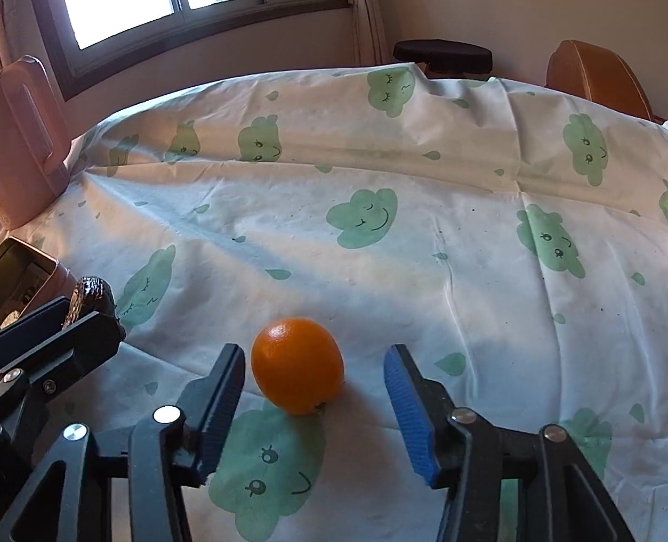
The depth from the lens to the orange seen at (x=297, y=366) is 113 millimeters.
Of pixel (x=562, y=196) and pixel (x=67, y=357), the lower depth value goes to pixel (x=67, y=357).
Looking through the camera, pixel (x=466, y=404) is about 120 millimeters away.
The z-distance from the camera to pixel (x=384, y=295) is 163 millimeters.
